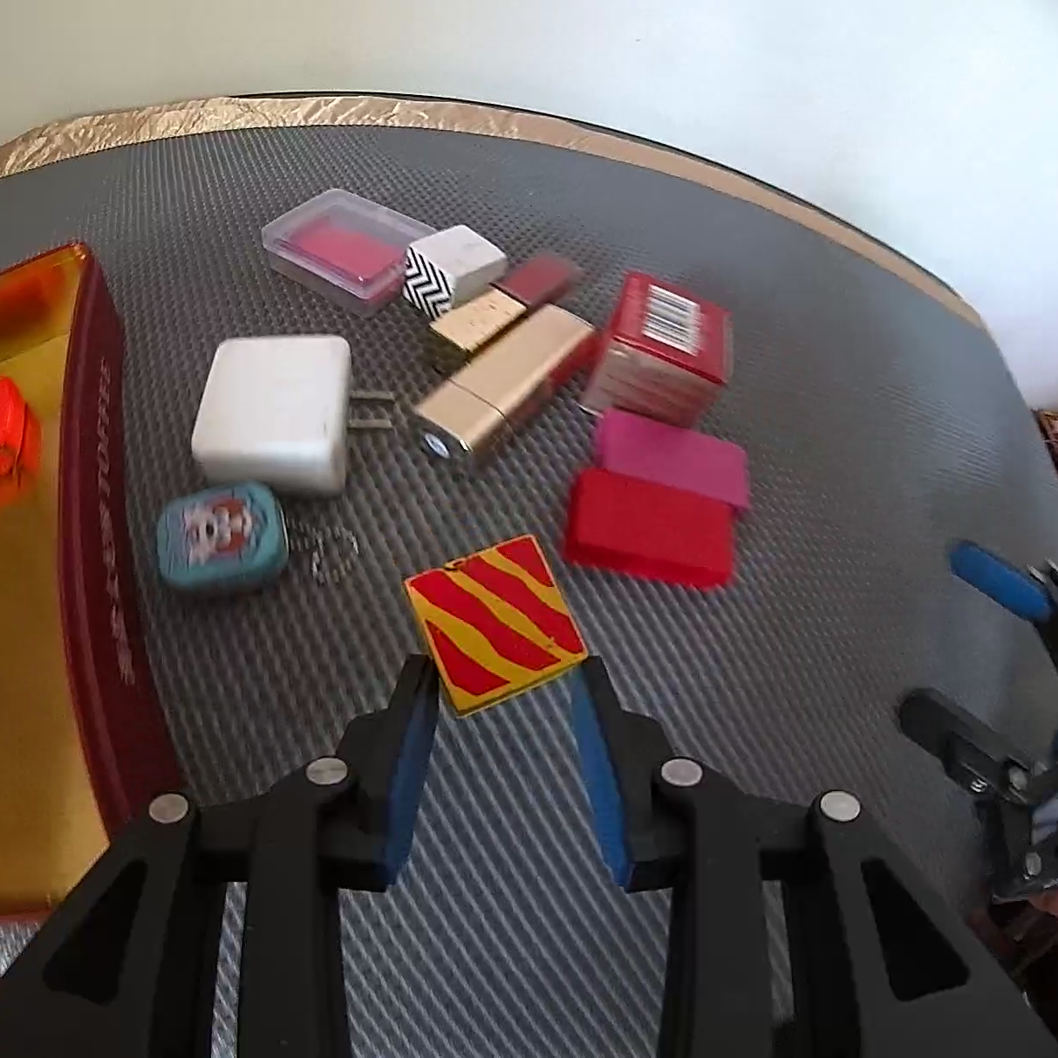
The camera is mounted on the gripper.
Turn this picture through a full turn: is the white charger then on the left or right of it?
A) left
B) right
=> A) left
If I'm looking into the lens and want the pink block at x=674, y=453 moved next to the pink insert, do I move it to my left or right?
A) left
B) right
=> B) right
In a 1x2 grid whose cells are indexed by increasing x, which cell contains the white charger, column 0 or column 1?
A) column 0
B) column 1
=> A) column 0
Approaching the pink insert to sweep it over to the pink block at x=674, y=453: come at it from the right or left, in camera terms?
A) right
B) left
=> B) left
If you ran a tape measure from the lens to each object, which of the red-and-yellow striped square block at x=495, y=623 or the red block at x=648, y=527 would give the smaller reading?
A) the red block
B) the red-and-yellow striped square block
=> B) the red-and-yellow striped square block
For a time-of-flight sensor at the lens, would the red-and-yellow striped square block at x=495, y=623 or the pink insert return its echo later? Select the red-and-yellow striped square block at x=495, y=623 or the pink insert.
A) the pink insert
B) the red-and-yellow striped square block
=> A) the pink insert
